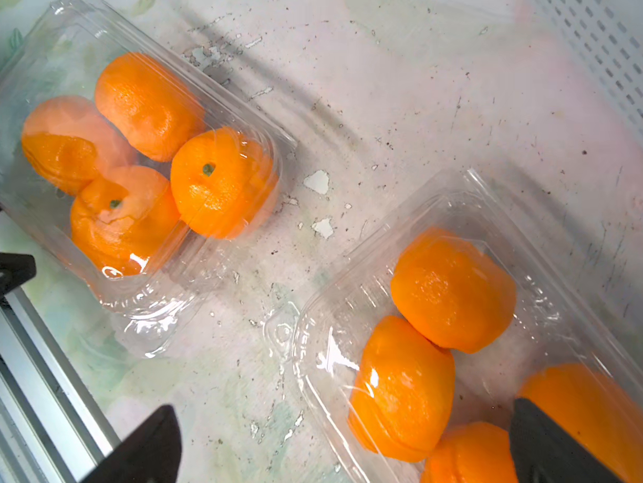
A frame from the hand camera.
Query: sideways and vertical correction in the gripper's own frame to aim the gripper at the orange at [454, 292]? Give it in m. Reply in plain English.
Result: To center the orange at [454, 292] on the tool axis, the gripper moves 0.065 m to the right and 0.035 m down.
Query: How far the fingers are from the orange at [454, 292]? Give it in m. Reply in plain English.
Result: Measured from the fingertips, the orange at [454, 292] is 0.119 m away.
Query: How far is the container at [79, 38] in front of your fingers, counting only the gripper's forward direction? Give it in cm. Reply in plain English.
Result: The axial distance from the jaws to the container at [79, 38] is 32.3 cm.
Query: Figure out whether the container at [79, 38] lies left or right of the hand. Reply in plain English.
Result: To center on the container at [79, 38], the arm must translate left.
